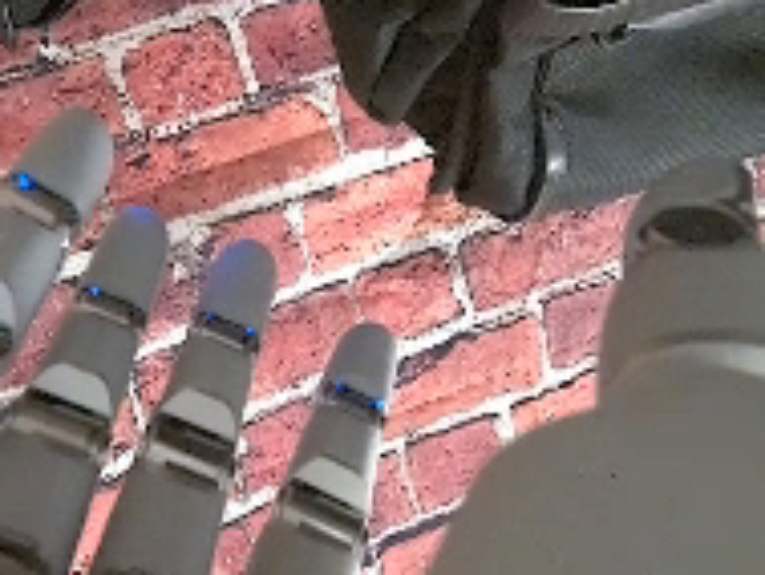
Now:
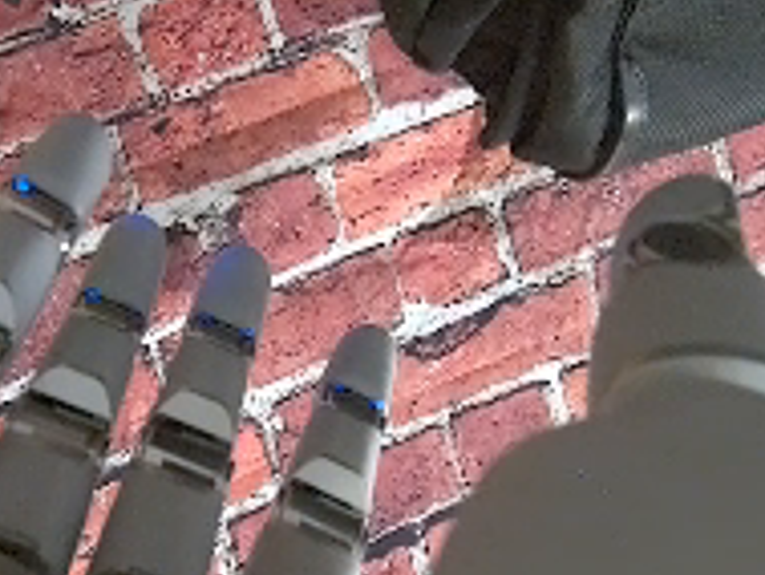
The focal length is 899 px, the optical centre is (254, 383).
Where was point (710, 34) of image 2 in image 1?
[620, 95]
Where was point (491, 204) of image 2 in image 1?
[448, 245]
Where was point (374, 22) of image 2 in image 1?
[338, 74]
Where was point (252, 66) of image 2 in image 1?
[228, 109]
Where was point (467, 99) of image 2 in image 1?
[423, 148]
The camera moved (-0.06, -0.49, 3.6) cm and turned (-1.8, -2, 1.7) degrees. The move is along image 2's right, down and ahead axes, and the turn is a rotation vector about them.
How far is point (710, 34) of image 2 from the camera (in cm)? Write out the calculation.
In image 1: (620, 95)
Lens distortion: small, but non-square pixels can throw off triangulation
Estimated depth ≈ 28.4 cm
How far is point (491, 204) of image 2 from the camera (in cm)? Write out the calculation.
In image 1: (448, 245)
Lens distortion: small, but non-square pixels can throw off triangulation
Estimated depth ≈ 69.2 cm
